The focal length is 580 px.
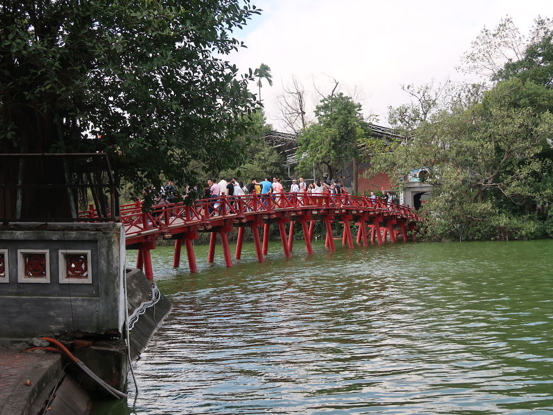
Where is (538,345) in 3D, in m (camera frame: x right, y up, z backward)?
(4.09, -2.16, -9.05)

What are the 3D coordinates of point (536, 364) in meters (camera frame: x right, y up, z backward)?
(3.61, -2.18, -8.03)

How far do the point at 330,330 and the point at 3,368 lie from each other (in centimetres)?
597

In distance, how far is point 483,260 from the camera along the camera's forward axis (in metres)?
22.4

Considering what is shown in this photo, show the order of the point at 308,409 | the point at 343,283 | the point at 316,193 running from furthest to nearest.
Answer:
the point at 316,193
the point at 343,283
the point at 308,409

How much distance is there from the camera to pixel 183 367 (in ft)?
28.0

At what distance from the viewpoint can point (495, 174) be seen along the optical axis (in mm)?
33805

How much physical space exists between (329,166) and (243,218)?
19.8 metres

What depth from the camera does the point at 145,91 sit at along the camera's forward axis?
9809 mm

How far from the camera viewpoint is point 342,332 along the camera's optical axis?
1059 cm

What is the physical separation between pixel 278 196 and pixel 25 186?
67.2 feet

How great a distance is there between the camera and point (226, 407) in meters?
6.84

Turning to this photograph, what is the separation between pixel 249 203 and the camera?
2515 centimetres

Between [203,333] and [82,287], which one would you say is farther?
[203,333]

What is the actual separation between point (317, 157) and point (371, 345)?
32451mm

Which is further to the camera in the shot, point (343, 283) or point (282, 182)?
point (282, 182)

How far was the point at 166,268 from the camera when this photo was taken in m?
24.3

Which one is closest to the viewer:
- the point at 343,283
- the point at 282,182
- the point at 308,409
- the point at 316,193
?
the point at 308,409

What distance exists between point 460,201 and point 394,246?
474 cm

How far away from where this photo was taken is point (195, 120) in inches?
440

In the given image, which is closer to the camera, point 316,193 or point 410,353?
point 410,353

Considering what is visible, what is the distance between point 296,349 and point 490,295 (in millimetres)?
6677

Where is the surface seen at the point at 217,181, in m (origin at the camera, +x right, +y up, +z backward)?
(-2.32, 1.03, -22.72)
